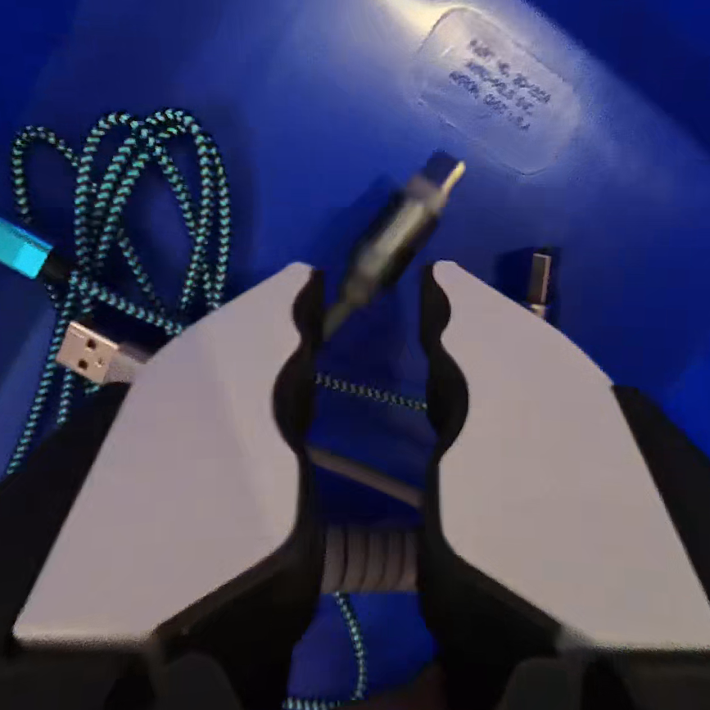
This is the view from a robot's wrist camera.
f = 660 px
I want the depth gap: how far behind the spot at [431, 533] is the spot at [165, 364]? Give it in cm.
=> Around 2.4 centimeters.
Distance of the dark plug at [396, 232] from the lens? Give it in cm.
=> Around 15.5 centimeters.
How much more distant from the viewpoint is the spot at [424, 432] than the spot at [618, 543]? Give it in cm.
=> Around 11.2 centimeters.
the spot at [366, 218] or the spot at [609, 684] nearer to camera
=> The spot at [609, 684].
Need depth of the spot at [379, 11] from the camera. Give it in cm.
=> Around 15.2 centimeters.
Estimate the distance that separates the spot at [609, 684] and the dark plug at [396, 232]. Give it in cm.
=> Around 11.1 centimeters.
